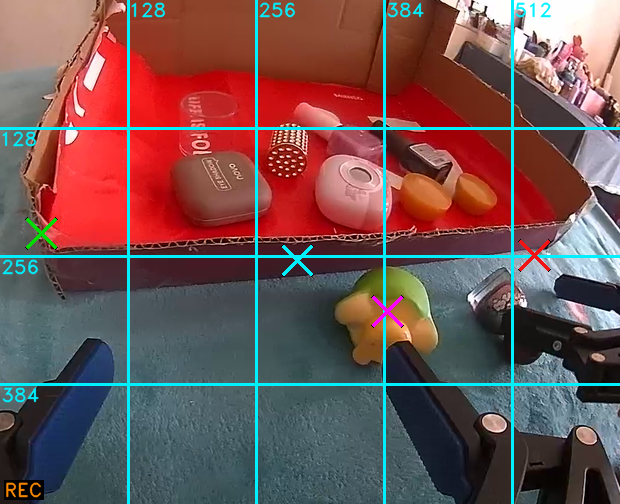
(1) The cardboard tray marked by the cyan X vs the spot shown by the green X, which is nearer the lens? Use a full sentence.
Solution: In this photo, of the cardboard tray marked by the cyan X and the spot shown by the green X, the one closer to the camera is the spot shown by the green X.
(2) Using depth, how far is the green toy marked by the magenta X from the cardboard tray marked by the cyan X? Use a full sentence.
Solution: The vector from the green toy marked by the magenta X to the cardboard tray marked by the cyan X has a length of 44 millimeters.
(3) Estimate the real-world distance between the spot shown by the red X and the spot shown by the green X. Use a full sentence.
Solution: Between the spot shown by the red X and the spot shown by the green X, the distance is 327 millimeters.
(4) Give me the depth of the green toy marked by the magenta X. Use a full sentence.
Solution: From where the picture was taken, the green toy marked by the magenta X is about 147 millimeters away.
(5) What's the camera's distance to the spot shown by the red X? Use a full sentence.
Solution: The spot shown by the red X lies at roughly 269 millimeters from the camera.
